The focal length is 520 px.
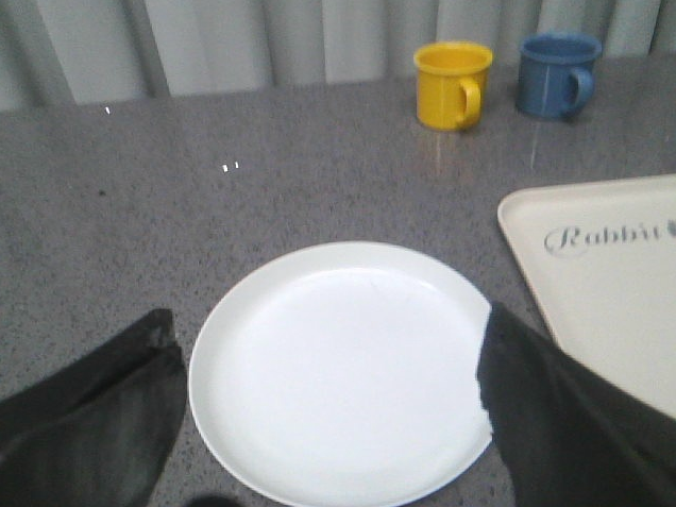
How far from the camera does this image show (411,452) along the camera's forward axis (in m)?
0.286

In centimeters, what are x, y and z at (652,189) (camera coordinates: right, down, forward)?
(25.1, -5.1, 41.8)

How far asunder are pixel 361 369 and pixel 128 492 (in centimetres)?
24.8

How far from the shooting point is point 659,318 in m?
0.329

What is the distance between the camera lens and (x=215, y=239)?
1.417 ft

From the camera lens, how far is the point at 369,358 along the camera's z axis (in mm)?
332

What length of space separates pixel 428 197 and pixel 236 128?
0.807 ft

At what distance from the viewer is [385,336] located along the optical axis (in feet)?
1.130

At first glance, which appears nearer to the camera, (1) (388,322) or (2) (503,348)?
(2) (503,348)

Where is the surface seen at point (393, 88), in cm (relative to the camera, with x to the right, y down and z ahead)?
(6.8, -19.9, 62.3)

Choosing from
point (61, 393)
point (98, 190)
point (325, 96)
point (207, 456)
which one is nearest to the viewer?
point (61, 393)

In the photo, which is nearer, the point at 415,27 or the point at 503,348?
the point at 503,348

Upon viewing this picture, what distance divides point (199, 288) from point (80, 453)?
1.067ft

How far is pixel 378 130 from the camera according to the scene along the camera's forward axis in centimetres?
54.9

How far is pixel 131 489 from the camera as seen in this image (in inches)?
3.44

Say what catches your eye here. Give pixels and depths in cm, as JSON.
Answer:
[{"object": "round white plate", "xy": [337, 371], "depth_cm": 32.8}]

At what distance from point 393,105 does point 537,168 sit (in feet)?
0.622

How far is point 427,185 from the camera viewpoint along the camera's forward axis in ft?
1.526
